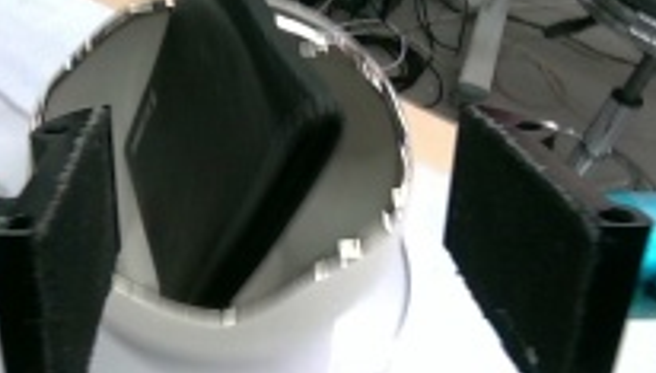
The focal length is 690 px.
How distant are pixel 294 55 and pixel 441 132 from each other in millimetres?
257

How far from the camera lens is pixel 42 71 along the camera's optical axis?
1.206ft

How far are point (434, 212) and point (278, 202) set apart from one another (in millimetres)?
187

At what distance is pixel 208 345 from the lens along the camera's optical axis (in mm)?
216

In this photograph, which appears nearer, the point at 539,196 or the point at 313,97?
the point at 539,196

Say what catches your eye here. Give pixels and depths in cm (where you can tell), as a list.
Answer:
- bowl (240, 368)
- case (224, 135): 20.2 cm

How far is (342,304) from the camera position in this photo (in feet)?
0.717

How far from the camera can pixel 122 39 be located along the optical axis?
0.253m

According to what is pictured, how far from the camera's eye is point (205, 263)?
0.694 ft

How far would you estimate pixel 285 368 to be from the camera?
0.866 feet

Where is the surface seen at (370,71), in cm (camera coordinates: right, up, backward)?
(1.4, 4.0, -24.7)

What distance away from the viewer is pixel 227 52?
0.660ft

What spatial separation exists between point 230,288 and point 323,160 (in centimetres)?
5.6

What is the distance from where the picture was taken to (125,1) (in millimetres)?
465

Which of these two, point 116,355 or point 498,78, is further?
point 498,78

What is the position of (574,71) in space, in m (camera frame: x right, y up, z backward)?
(0.597, 0.282, -1.811)

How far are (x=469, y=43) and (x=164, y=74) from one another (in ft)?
4.968

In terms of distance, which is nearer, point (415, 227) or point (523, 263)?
point (523, 263)
